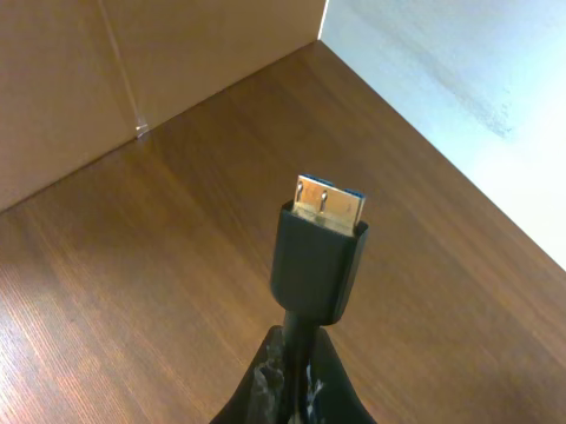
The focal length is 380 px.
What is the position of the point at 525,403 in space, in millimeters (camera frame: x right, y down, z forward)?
(366, 289, 551)

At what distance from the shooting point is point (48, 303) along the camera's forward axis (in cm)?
53.4

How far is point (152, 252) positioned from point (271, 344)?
535 millimetres

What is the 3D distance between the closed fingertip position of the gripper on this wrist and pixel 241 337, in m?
0.476

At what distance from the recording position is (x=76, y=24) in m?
0.438

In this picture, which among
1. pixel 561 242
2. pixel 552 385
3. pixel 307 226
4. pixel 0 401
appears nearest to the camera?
pixel 307 226

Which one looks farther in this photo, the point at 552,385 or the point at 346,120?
the point at 346,120

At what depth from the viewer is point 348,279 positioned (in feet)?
0.265

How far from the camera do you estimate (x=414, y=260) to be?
0.626m

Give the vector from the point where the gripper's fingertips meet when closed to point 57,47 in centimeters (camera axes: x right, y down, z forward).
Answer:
(-25.9, -22.0, 34.9)

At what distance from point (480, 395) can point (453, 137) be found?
43.4cm

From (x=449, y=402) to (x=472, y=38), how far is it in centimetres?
53.9

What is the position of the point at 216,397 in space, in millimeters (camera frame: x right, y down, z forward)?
(-88, 246, 510)

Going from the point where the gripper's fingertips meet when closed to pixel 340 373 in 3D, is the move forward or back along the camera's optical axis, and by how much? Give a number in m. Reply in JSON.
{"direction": "back", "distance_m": 0.025}

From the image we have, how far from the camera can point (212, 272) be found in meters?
0.578

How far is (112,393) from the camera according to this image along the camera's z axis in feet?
1.635

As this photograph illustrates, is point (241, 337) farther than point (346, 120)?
No

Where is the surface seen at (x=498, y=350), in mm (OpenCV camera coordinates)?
(340, 219, 580)

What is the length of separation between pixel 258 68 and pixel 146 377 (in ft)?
1.856

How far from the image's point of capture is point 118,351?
20.44 inches

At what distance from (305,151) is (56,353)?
0.481 metres

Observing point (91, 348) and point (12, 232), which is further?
point (12, 232)

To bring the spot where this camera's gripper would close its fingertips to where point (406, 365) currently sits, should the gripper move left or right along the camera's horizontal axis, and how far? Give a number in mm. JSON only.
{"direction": "right", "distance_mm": 178}

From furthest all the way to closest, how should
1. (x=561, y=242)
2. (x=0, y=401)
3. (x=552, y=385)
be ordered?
1. (x=561, y=242)
2. (x=552, y=385)
3. (x=0, y=401)

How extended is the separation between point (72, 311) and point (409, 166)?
59.3cm

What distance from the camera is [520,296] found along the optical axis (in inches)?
24.54

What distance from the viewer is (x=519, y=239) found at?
670mm
